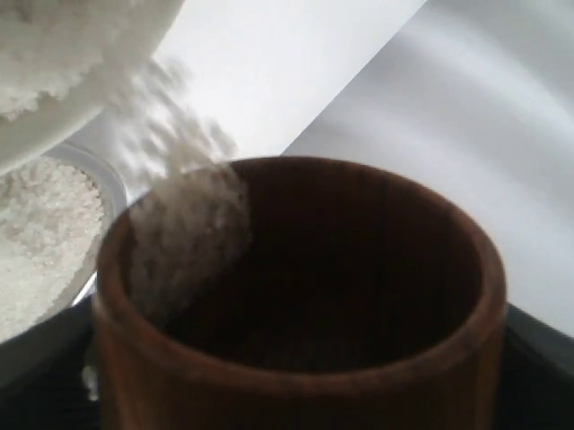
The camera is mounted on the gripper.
please estimate depth for the surface at (389, 210)
Roughly 11.1 cm from the viewpoint.
Distance from camera: which is greater, the surface at (304, 35) or the surface at (65, 238)?
The surface at (304, 35).
Which is closer to where the photo was taken from, the surface at (93, 82) or the surface at (512, 202)?
The surface at (93, 82) sits closer.
How far back from the lens is the surface at (535, 52)?
Somewhere near 62.6 cm.
If I'm looking through this camera, how far away is the surface at (459, 112)?
About 62.8 cm.
distance from the surface at (65, 238) to the surface at (535, 52)?
About 65.6 cm, straight-line.
